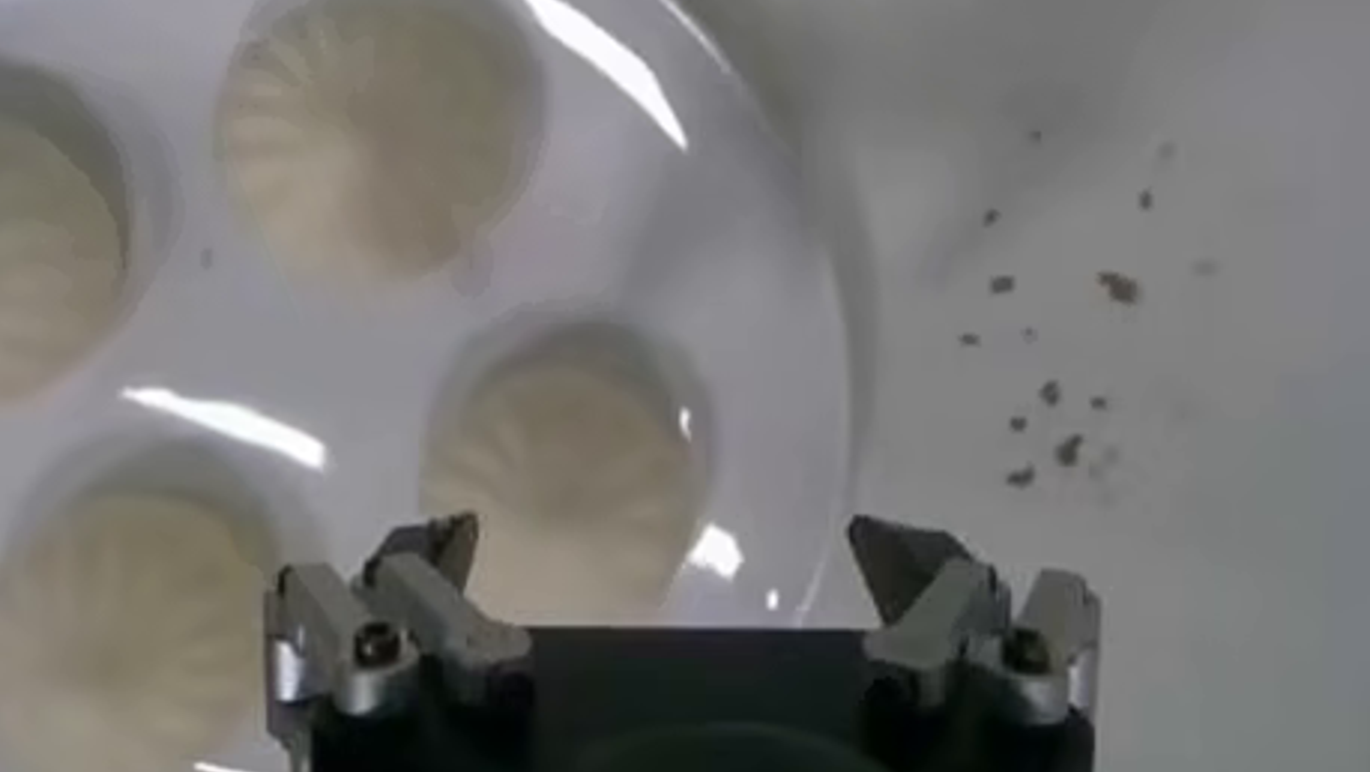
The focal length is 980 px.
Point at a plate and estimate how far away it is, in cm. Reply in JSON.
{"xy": [809, 258], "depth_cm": 28.6}
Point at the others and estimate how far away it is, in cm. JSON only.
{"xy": [381, 124], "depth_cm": 27.1}
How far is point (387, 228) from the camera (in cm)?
27.8
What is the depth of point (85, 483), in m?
0.287
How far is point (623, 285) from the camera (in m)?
0.299
